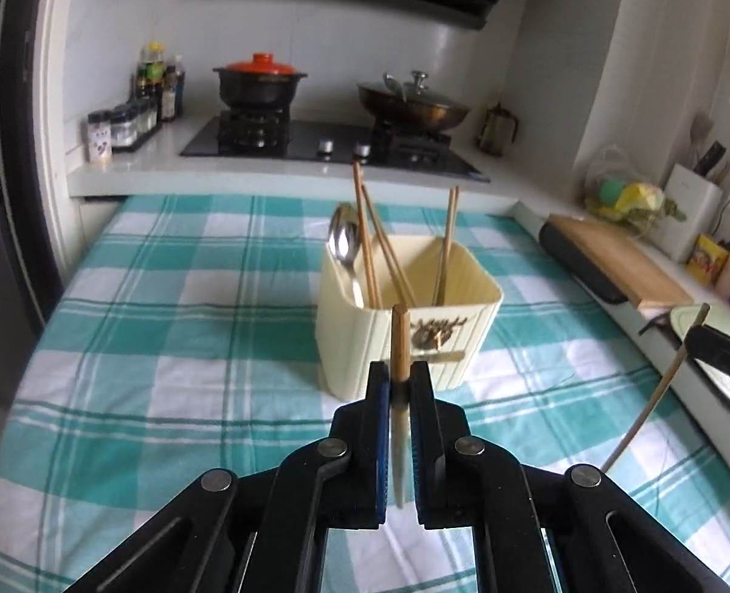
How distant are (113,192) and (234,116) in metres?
0.38

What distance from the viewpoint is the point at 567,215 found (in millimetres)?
822

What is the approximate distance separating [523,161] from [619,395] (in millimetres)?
931

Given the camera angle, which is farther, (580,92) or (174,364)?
(580,92)

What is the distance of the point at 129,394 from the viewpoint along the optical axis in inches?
12.70

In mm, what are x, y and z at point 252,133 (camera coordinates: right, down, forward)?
(-286, -399, 842)

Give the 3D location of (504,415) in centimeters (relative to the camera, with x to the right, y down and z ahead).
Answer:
(15.5, 13.6, 38.9)

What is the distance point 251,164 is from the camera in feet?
2.35

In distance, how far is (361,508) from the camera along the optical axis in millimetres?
67

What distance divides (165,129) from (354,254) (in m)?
0.84

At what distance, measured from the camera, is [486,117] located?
118.8 cm

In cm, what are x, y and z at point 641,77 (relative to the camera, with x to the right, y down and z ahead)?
(80.7, -64.4, 74.1)

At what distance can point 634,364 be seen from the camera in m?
0.48

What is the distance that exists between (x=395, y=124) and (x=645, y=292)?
722 mm

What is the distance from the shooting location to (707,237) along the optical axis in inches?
26.92

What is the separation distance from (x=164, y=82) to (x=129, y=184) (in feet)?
1.63

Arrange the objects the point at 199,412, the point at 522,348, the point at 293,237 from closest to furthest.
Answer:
the point at 199,412, the point at 522,348, the point at 293,237

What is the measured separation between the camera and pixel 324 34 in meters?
0.99

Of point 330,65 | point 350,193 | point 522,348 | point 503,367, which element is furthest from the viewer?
point 330,65

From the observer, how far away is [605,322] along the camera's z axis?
56.7cm

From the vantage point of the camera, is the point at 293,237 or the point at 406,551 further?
the point at 293,237

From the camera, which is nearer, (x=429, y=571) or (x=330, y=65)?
(x=429, y=571)

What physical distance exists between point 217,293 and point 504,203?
26.60 inches
